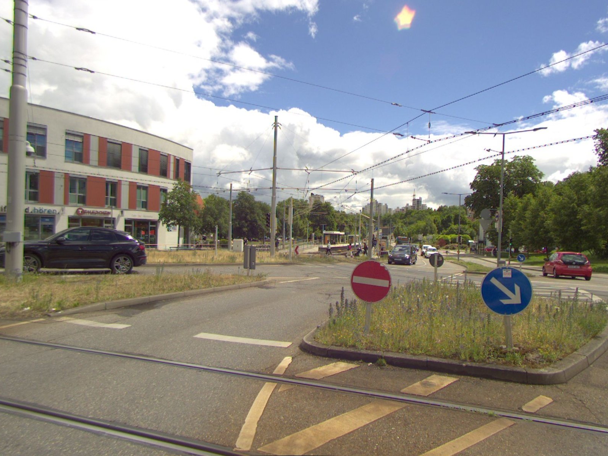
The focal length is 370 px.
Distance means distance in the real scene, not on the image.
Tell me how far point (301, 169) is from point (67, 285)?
70.1 ft

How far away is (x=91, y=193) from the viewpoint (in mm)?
37264

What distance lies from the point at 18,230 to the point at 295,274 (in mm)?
10143

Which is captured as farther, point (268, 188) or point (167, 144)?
point (167, 144)

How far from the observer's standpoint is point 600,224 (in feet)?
103

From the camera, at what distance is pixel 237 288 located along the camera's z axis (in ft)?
35.5

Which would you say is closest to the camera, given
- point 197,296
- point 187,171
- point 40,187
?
point 197,296

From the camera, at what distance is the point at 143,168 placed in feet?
139

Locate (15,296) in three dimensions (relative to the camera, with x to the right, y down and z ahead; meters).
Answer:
(-6.34, 1.45, 8.06)

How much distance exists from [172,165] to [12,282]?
132ft

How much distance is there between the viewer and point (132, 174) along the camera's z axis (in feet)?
135

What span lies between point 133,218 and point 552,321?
42.2 metres

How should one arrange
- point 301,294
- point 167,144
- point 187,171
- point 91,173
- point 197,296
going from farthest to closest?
point 187,171 > point 167,144 > point 91,173 > point 301,294 > point 197,296

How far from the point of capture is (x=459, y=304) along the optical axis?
24.2ft

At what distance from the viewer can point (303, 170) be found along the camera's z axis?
96.5 feet

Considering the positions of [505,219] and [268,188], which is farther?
[505,219]

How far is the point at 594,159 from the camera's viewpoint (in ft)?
158

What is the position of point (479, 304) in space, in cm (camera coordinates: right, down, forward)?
(222, 93, 479)

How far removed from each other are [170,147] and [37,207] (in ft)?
55.5

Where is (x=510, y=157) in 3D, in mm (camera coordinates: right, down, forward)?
(40754, -13292, 74873)

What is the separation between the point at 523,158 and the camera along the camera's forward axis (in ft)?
237

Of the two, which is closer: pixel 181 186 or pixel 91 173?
pixel 91 173

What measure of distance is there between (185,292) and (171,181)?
4033cm
